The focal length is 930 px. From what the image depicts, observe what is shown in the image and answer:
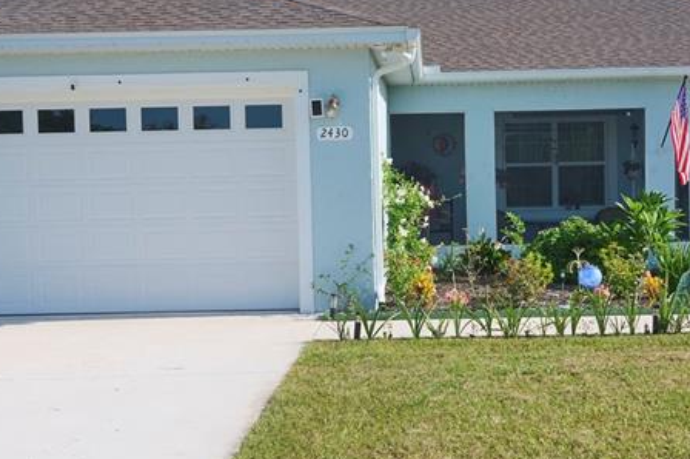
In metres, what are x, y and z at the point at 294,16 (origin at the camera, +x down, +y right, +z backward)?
(-2.38, -0.54, -10.42)

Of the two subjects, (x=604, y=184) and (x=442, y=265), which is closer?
(x=442, y=265)

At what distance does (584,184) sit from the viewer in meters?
18.0

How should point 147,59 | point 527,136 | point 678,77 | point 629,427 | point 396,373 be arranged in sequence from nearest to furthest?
1. point 629,427
2. point 396,373
3. point 147,59
4. point 678,77
5. point 527,136

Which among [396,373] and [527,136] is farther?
[527,136]

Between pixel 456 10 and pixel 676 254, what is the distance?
7962 millimetres

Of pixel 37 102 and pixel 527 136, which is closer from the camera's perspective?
pixel 37 102

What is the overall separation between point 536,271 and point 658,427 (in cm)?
573

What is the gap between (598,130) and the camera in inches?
710

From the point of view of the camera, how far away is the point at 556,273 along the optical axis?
12501 mm

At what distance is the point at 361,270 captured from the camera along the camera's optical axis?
1048cm

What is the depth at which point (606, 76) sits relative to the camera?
1334 cm

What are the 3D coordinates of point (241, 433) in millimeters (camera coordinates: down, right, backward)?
(1267, -636, -5887)

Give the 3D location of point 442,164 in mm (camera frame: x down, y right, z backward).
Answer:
(-1240, 1860, -17438)

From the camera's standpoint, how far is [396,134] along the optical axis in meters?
17.8

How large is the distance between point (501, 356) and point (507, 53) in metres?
7.53

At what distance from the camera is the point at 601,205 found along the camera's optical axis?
17954mm

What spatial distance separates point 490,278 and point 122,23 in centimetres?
582

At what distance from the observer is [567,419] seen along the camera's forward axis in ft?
19.0

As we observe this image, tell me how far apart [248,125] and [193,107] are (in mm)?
675

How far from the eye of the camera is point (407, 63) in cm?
1142

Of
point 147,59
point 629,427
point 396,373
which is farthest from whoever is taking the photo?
point 147,59

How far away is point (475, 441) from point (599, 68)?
9.19 m
